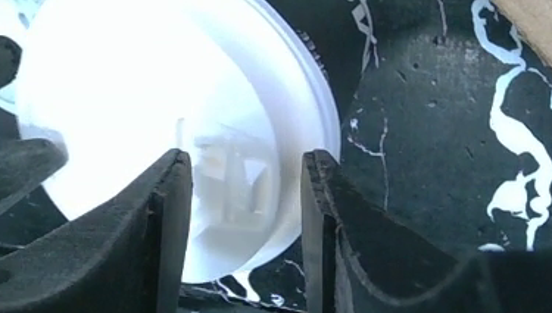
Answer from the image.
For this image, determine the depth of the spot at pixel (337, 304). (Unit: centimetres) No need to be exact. 9 centimetres
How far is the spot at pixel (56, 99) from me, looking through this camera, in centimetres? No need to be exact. 17 centimetres
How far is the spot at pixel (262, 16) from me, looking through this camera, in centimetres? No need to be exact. 15 centimetres
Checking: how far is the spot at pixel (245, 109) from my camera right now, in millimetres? 146 millimetres
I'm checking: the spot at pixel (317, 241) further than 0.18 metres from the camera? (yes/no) no
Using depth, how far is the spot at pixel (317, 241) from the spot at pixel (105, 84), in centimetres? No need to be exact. 7 centimetres
